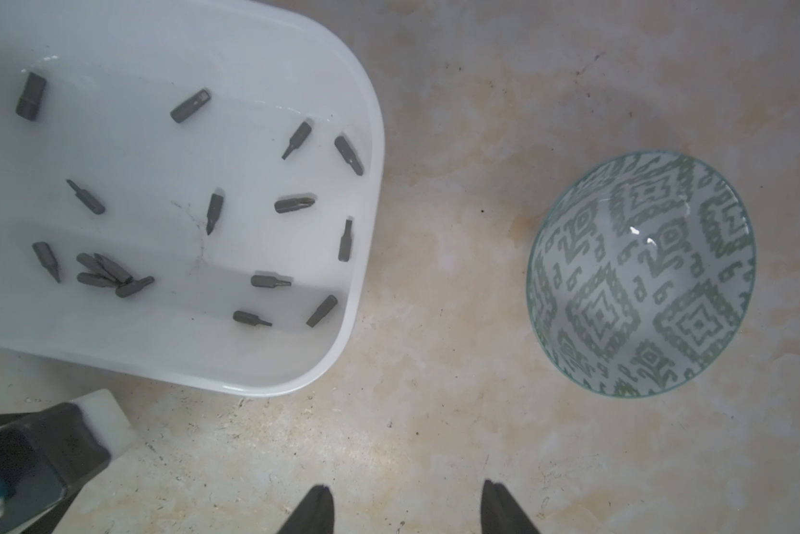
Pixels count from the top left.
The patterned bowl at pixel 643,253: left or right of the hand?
Right.

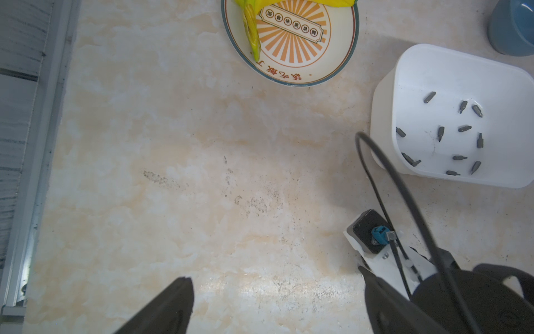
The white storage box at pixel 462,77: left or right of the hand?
Right.

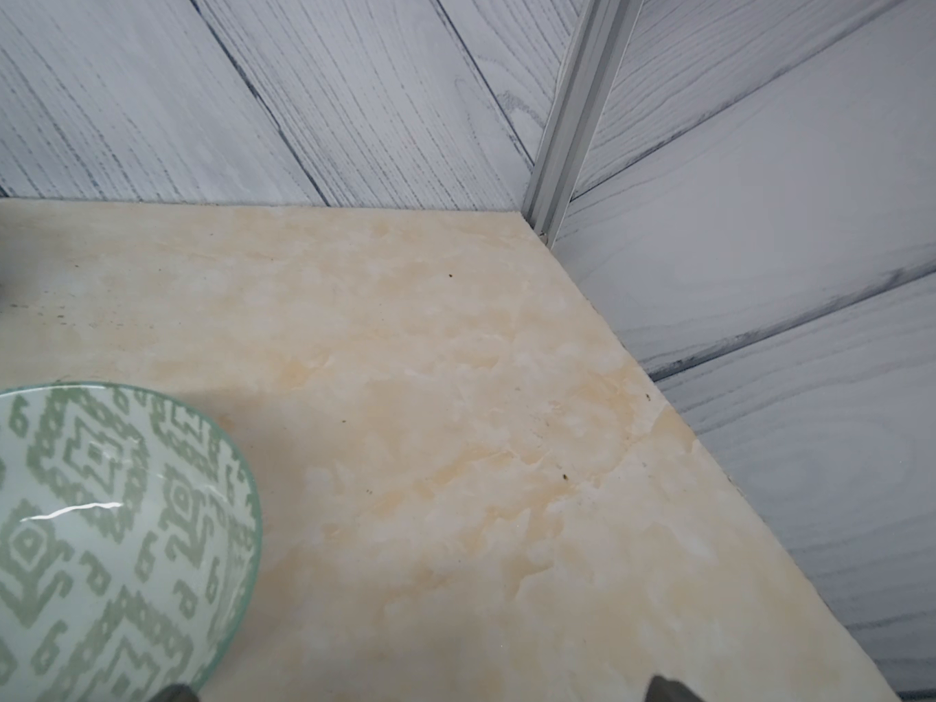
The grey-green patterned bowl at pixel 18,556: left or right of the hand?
Left.

